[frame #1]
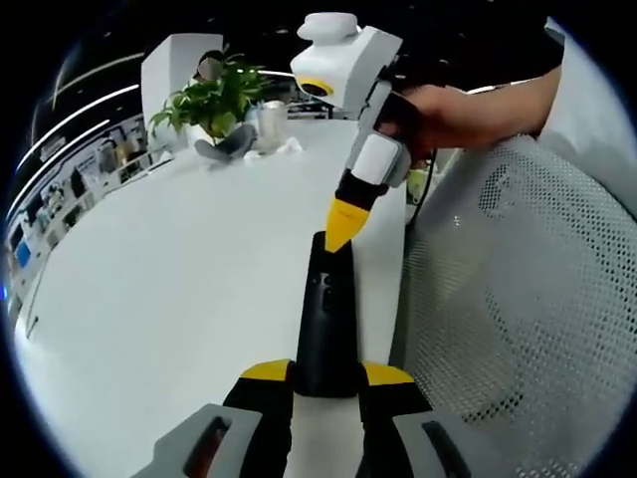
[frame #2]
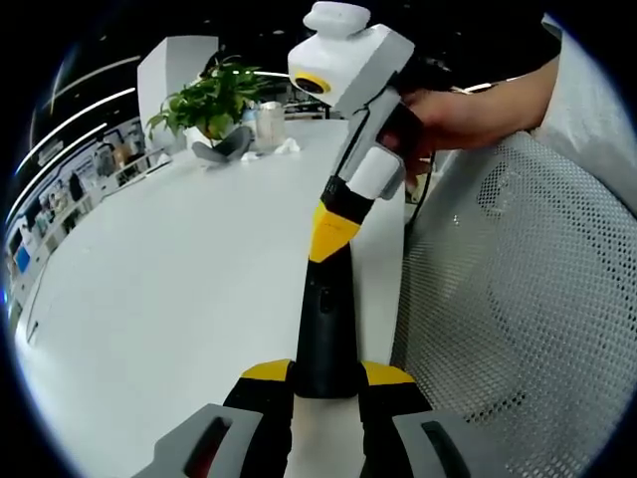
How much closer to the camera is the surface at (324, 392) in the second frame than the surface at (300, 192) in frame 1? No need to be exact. 0.21 m
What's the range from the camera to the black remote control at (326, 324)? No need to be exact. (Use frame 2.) 0.13 m
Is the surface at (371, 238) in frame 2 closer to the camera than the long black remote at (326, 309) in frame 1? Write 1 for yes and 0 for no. 0
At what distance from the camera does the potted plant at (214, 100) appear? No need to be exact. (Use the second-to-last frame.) 0.38 m
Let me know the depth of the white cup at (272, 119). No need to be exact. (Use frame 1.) 0.45 m
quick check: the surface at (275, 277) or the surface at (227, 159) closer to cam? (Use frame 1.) The surface at (275, 277)
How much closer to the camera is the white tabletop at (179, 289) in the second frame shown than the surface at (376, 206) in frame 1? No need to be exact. 0.11 m
